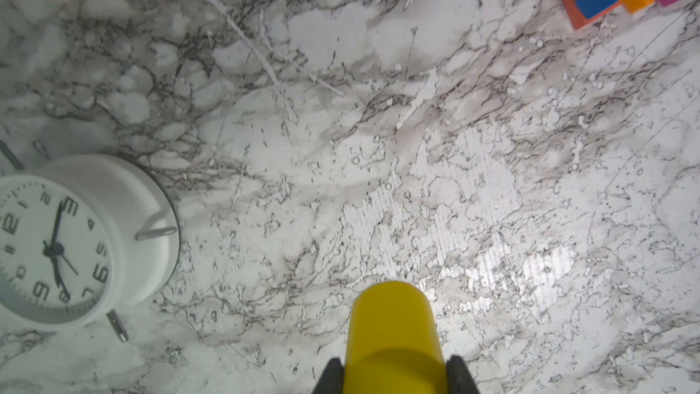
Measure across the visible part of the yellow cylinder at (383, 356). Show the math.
Actual span ≈ 2.7 cm
Endpoints: (346, 356), (443, 356)
Span in pixels = 443 − 346 = 97 px
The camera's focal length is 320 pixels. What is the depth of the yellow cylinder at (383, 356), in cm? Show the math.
Depth = focal length × actual span ÷ span in pixels = 320 × 2.7 ÷ 97 = 8.9 cm
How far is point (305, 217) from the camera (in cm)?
25.1
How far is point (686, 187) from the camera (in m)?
0.24
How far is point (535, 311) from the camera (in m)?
0.26
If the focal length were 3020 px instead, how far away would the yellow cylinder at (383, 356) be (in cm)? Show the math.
Depth = focal length × actual span ÷ span in pixels = 3020 × 2.7 ÷ 97 = 84.1 cm
